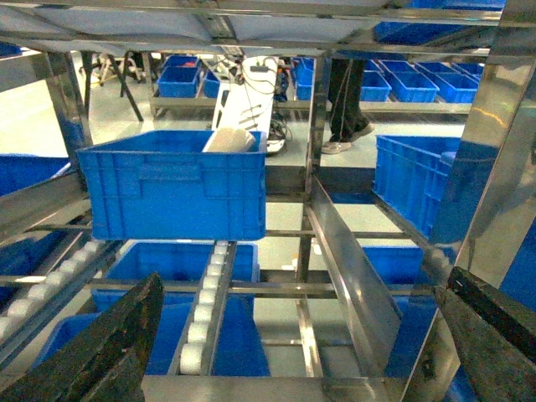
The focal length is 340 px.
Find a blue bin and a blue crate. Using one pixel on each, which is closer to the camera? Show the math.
Blue bin: at (177, 261), depth ≈ 112.9 cm
Blue crate: at (155, 188), depth ≈ 58.3 cm
Compare the depths: 58.3 < 112.9
Answer: blue crate
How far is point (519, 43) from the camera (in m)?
0.170
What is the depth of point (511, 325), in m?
0.077
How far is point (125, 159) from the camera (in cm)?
56.5
